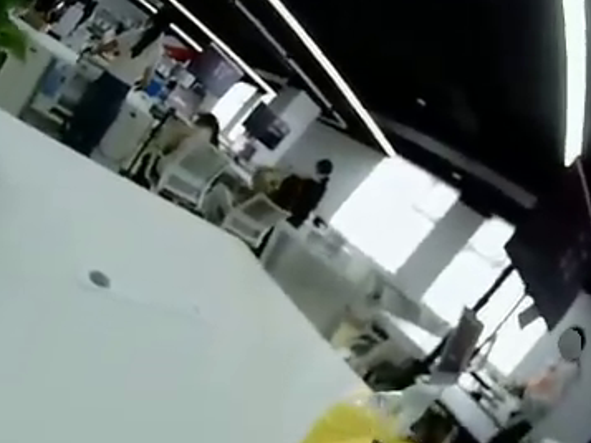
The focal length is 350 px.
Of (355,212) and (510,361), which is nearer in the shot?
(510,361)

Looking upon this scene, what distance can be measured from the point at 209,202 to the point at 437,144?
2.944 m

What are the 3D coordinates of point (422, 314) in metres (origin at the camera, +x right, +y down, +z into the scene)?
(1.615, 1.191, 4.152)

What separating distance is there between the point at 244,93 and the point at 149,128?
3792mm

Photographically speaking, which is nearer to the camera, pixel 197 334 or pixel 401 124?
pixel 197 334

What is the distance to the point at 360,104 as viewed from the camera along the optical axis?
473.2cm

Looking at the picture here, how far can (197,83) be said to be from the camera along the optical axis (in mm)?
3094

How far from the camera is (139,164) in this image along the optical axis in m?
3.011

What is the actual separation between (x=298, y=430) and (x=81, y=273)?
1.402ft

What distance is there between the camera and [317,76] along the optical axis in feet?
17.925

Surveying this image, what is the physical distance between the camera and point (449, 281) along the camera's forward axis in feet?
14.645

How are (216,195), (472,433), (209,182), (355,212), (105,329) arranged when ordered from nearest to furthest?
1. (105,329)
2. (472,433)
3. (209,182)
4. (216,195)
5. (355,212)

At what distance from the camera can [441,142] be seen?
428.6 centimetres

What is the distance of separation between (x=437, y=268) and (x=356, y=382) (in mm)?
4226

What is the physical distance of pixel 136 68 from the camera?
227.6 centimetres

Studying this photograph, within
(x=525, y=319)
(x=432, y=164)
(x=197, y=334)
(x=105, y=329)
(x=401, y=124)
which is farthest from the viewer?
(x=432, y=164)

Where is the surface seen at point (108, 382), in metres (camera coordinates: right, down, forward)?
(-0.230, 0.169, 0.336)

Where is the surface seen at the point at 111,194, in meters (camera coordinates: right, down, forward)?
(-0.486, -0.087, 0.827)

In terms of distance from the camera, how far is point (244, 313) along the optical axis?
2.571ft

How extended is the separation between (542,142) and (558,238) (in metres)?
2.689

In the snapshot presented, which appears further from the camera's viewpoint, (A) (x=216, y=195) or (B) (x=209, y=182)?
(A) (x=216, y=195)

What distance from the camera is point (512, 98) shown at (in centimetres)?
263.6

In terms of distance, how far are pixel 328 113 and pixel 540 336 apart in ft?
16.770
